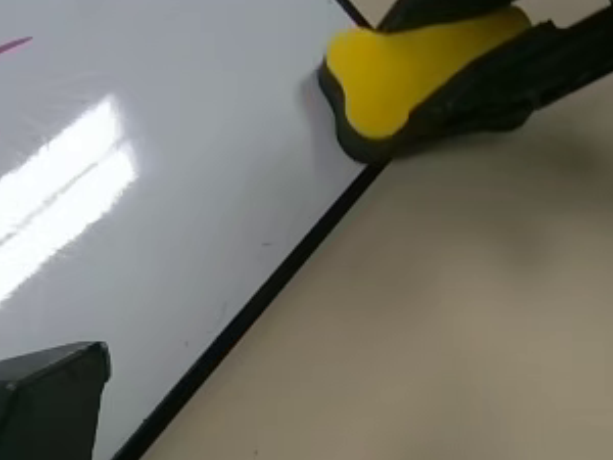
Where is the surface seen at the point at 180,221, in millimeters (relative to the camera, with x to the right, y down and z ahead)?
(-32, -2, 207)

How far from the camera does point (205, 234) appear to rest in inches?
8.22

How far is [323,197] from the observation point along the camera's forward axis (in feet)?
0.77

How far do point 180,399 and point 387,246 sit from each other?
86 mm

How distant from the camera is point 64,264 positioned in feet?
0.61

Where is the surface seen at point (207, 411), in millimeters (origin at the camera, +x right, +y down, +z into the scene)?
(-24, 45, 197)

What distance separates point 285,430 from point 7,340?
0.07 metres

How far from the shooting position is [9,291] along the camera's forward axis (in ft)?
0.58

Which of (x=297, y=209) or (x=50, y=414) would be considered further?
(x=297, y=209)

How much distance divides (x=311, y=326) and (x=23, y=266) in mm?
78

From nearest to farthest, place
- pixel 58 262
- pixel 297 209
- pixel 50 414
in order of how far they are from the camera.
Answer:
pixel 50 414 < pixel 58 262 < pixel 297 209

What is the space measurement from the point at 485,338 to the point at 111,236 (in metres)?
0.11

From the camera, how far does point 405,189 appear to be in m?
0.26

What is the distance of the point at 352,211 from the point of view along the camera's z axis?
251mm

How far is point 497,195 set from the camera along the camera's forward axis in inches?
10.50

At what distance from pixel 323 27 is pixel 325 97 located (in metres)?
0.03

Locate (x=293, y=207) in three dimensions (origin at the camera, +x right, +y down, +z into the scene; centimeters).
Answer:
(-0.4, -0.6, 22.8)

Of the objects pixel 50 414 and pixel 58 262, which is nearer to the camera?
pixel 50 414

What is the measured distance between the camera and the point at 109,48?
0.712ft

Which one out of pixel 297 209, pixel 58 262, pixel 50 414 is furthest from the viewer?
pixel 297 209

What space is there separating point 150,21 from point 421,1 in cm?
8.1

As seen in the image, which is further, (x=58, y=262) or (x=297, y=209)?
(x=297, y=209)

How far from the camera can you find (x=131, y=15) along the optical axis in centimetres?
22.6
